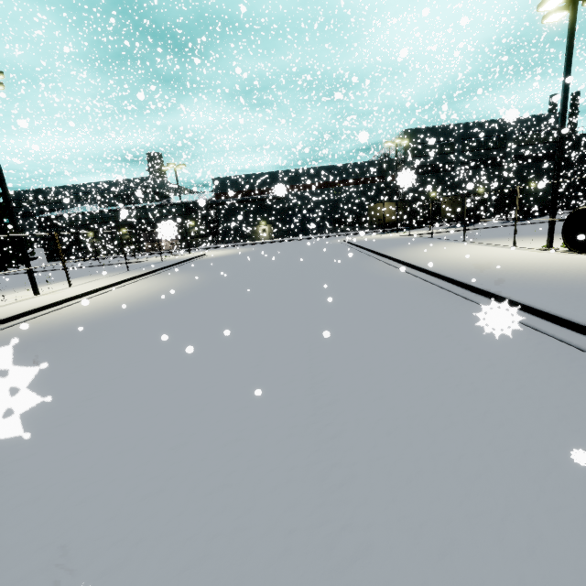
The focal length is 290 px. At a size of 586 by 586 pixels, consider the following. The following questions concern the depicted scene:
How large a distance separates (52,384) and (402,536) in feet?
20.5

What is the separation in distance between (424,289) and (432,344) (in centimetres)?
438

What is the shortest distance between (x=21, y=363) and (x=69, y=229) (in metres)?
56.2

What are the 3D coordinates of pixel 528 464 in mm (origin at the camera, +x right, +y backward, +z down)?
(2269, -2820, 1653)

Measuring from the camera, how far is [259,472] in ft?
9.91

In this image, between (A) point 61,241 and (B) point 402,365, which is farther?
(A) point 61,241

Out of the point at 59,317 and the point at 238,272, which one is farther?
the point at 238,272

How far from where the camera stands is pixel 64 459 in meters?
3.50

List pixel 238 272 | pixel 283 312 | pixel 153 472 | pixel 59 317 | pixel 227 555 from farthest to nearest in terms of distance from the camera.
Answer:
pixel 238 272
pixel 59 317
pixel 283 312
pixel 153 472
pixel 227 555

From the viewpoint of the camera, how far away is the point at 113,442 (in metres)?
3.69

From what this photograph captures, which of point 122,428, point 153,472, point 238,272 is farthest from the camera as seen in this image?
point 238,272

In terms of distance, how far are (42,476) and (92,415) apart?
113 centimetres

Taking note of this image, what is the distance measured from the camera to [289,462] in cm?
312

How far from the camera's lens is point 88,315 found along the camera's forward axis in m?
10.6

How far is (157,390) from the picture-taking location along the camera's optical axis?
4879mm

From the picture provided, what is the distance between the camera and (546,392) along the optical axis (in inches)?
151

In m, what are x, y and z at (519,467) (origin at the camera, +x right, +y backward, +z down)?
(2.16, -2.80, 1.67)

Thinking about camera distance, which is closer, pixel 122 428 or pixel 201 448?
pixel 201 448

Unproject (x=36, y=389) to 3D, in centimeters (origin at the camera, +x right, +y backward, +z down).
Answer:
(-467, -533, 176)

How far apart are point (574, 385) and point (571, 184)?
66.9 metres

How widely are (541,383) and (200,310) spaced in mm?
8622

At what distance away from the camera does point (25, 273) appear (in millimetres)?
31578

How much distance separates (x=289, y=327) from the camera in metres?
7.23
